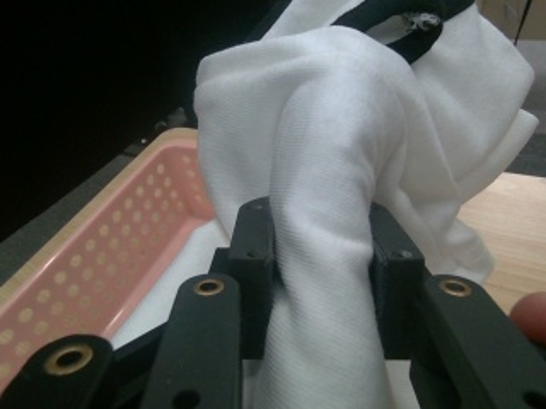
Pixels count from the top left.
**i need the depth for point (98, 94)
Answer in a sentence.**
The camera is 1.383 m from point (98, 94).

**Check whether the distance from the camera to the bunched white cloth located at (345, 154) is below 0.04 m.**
No

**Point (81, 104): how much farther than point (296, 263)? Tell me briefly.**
Something like 1.263 m.

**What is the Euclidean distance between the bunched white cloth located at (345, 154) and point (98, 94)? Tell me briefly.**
Just about 1.518 m.

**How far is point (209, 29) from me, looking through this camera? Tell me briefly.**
About 1.595 m from the camera.

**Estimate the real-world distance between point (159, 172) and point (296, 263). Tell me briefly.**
About 0.274 m apart.

